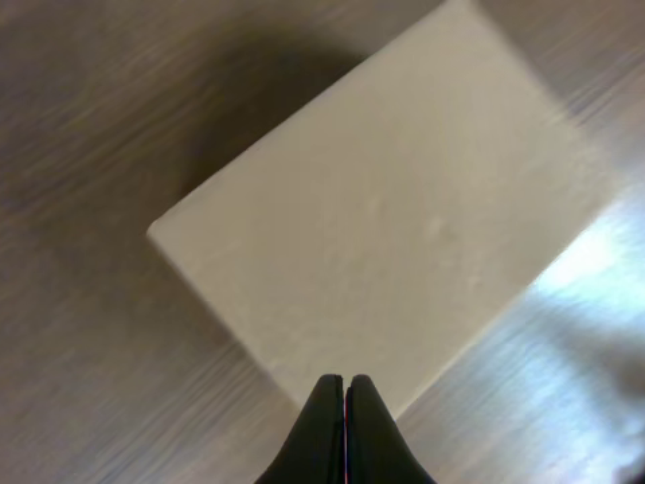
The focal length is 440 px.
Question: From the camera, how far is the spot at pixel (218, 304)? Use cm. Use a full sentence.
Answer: The camera is separated from the spot at pixel (218, 304) by 19.7 centimetres.

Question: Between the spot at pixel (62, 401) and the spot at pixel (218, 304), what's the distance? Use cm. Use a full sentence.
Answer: The actual distance between the spot at pixel (62, 401) and the spot at pixel (218, 304) is close to 15.9 centimetres.

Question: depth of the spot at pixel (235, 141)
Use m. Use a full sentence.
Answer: The camera is separated from the spot at pixel (235, 141) by 0.296 metres.

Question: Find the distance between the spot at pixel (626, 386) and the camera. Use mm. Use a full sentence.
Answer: From the viewpoint of this photo, the spot at pixel (626, 386) is 379 millimetres away.

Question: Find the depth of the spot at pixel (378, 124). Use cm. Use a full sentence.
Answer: In this image, the depth of the spot at pixel (378, 124) is roughly 20.8 centimetres.

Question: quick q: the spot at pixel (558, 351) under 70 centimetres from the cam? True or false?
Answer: True.

